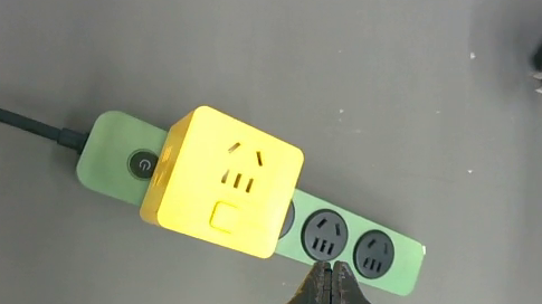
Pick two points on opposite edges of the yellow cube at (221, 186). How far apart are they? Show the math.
Real size ≈ 5.8 cm
Opposite edges: (204, 239), (243, 123)
Size in pixels = sqrt((243 - 204)^2 + (239 - 123)^2) = 122 px
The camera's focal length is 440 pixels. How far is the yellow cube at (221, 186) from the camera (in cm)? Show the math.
Depth = focal length * real size / size in pixels = 440 * 5.8 / 122 = 20.9 cm
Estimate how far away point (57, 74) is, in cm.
24.5
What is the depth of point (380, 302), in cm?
36.8
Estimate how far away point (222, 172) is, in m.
0.204
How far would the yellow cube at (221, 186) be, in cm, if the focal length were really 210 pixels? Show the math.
Depth = focal length * real size / size in pixels = 210 * 5.8 / 122 = 10.0 cm
